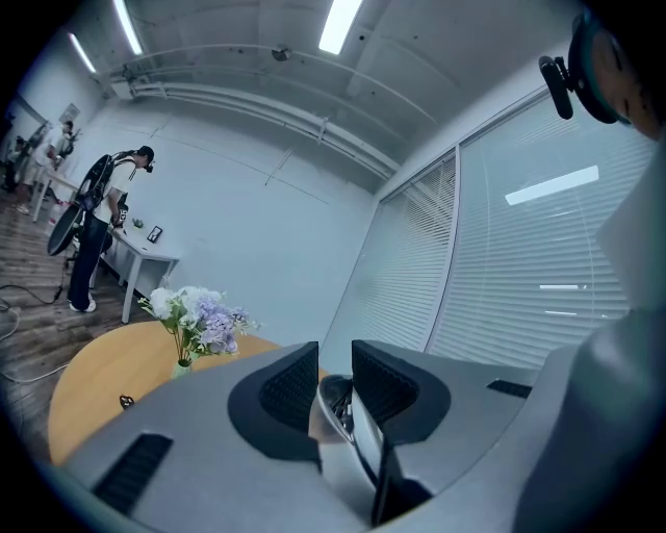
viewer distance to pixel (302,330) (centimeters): 151.0
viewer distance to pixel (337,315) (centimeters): 151.2
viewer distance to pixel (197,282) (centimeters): 127.2
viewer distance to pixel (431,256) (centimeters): 74.6
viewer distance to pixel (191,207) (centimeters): 127.1
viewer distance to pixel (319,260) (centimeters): 161.6
